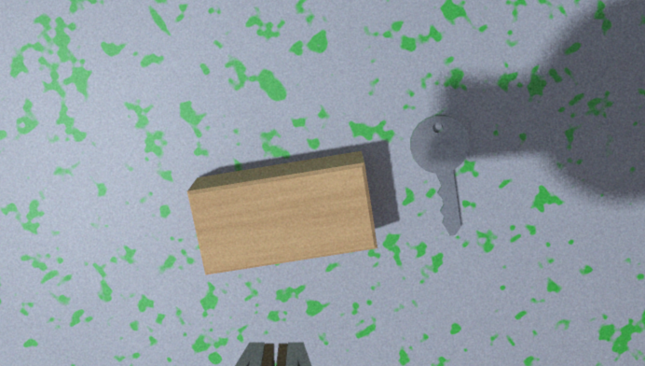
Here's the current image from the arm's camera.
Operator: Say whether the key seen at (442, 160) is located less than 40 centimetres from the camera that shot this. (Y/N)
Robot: Y
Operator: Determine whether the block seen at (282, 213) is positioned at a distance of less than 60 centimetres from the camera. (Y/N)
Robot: Y
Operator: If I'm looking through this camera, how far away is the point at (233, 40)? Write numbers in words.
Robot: Twenty-five centimetres
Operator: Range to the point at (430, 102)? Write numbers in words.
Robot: Twenty-six centimetres
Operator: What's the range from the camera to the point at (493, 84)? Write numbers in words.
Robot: Twenty-six centimetres
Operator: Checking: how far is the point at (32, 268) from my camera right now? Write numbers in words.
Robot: Twenty-eight centimetres
